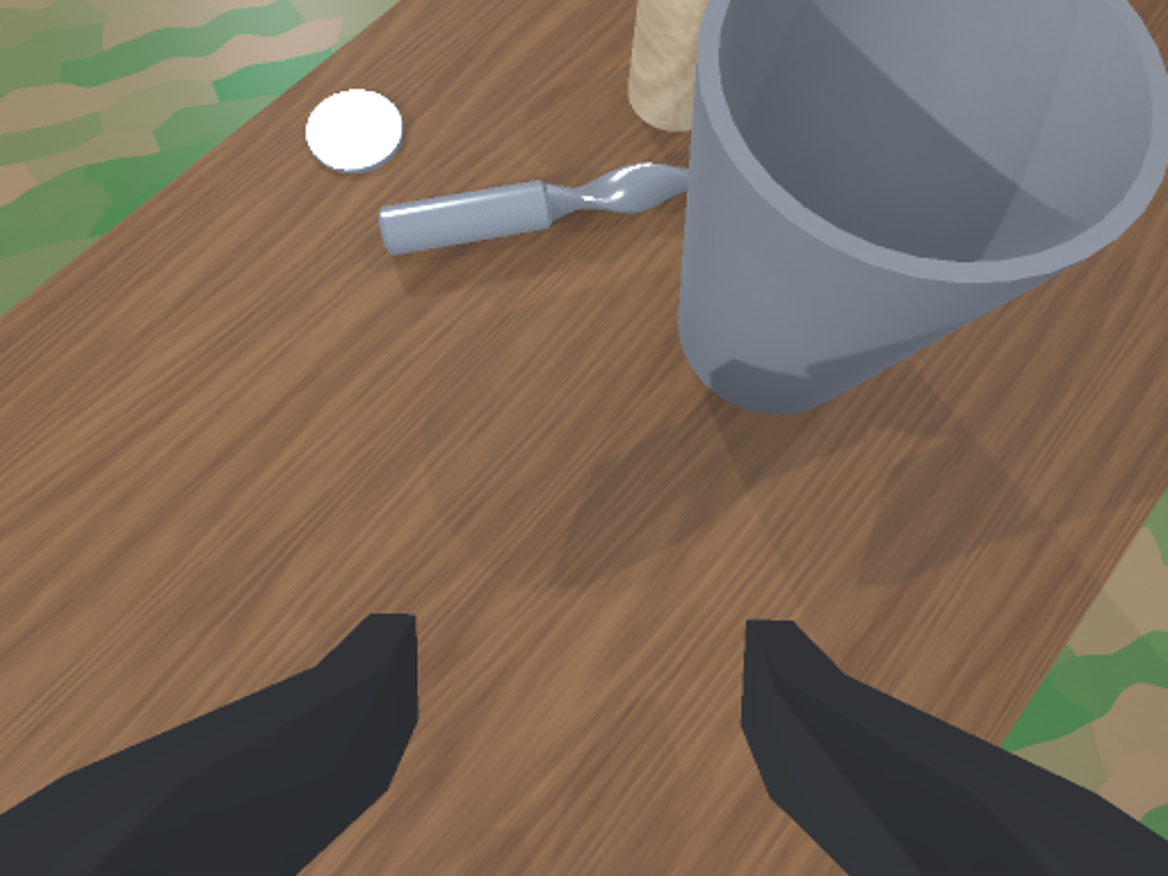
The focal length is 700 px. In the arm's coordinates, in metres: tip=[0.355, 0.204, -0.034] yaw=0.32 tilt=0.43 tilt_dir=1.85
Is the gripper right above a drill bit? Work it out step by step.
Drill bit: pixel (523, 206)
Going straight down, the gripper lands at: (577, 666)
Offset right in the image ≈ -0.016 m
Offset up in the image ≈ 0.108 m
Image right, in the arm's axes = (cos(yaw), sin(yaw)) = (cos(0.32), sin(0.32)) = (0.949, 0.315)
Image up, in the arm's axes = (-sin(yaw), cos(yaw)) = (-0.315, 0.949)
Move = offset right × image right + offset up × image up = -0.016 × (0.949, 0.315) + 0.108 × (-0.315, 0.949) = (-0.049, 0.097) m
Goal = tip + move = (0.355, 0.204) + (-0.049, 0.097) = (0.306, 0.301) m
Distance to move = √((-0.049)² + 0.097²) = 0.109 m
Lined up (within 0.02 m)? 0.109 ≥ 0.02, so no
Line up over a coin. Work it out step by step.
Coin: pixel (354, 131)
Going straight down, the gripper lands at: (577, 666)
Offset right in the image ≈ -0.063 m
Offset up in the image ≈ 0.136 m
Image right, in the arm's axes = (cos(yaw), sin(yaw)) = (cos(0.32), sin(0.32)) = (0.949, 0.315)
Image up, in the arm's axes = (-sin(yaw), cos(yaw)) = (-0.315, 0.949)
Move = offset right × image right + offset up × image up = -0.063 × (0.949, 0.315) + 0.136 × (-0.315, 0.949) = (-0.103, 0.109) m
Goal = tip + move = (0.355, 0.204) + (-0.103, 0.109) = (0.252, 0.313) m
Distance to move = √((-0.103)² + 0.109²) = 0.150 m
Lined up before the move (within 0.02 m)? 0.150 ≥ 0.02, so no
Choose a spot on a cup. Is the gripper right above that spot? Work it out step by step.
Cup: pixel (899, 169)
Going straight down, the gripper lands at: (577, 666)
Offset right in the image ≈ 0.064 m
Offset up in the image ≈ 0.101 m
Image right, in the arm's axes = (cos(yaw), sin(yaw)) = (cos(0.32), sin(0.32)) = (0.949, 0.315)
Image up, in the arm's axes = (-sin(yaw), cos(yaw)) = (-0.315, 0.949)
Move = offset right × image right + offset up × image up = 0.064 × (0.949, 0.315) + 0.101 × (-0.315, 0.949) = (0.029, 0.116) m
Goal = tip + move = (0.355, 0.204) + (0.029, 0.116) = (0.384, 0.320) m
Distance to move = √(0.029² + 0.116²) = 0.120 m
Lined up (within 0.02 m)? 0.120 ≥ 0.02, so no
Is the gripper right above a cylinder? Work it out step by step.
Cylinder: pixel (664, 62)
Going straight down, the gripper lands at: (577, 666)
Offset right in the image ≈ 0.018 m
Offset up in the image ≈ 0.143 m
Image right, in the arm's axes = (cos(yaw), sin(yaw)) = (cos(0.32), sin(0.32)) = (0.949, 0.315)
Image up, in the arm's axes = (-sin(yaw), cos(yaw)) = (-0.315, 0.949)
Move = offset right × image right + offset up × image up = 0.018 × (0.949, 0.315) + 0.143 × (-0.315, 0.949) = (-0.028, 0.141) m
Goal = tip + move = (0.355, 0.204) + (-0.028, 0.141) = (0.327, 0.345) m
Distance to move = √((-0.028)² + 0.141²) = 0.144 m
Lined up (within 0.02 m)? 0.144 ≥ 0.02, so no
